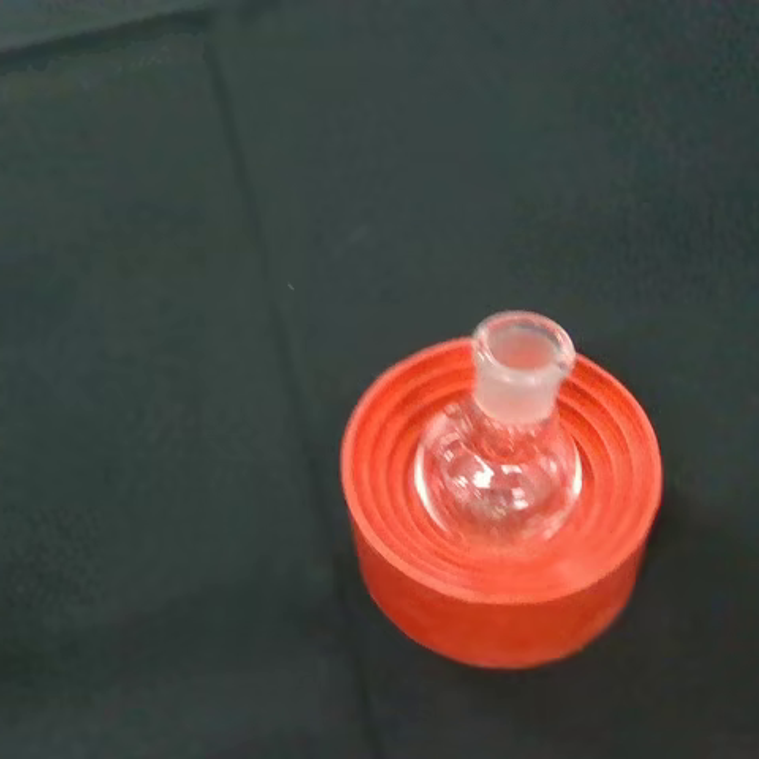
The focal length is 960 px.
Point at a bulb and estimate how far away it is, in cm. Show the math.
Location: (498, 462)
Edge pixels: (424, 430), (563, 430)
Span in the image = 563 - 424 = 139 px
Real span ~ 4.4 cm
Distance = focal length * real span / span in the image = 960 * 4.4 / 139 = 30.4 cm
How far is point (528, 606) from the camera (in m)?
0.263
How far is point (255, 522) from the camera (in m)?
0.344
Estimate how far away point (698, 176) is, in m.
0.423
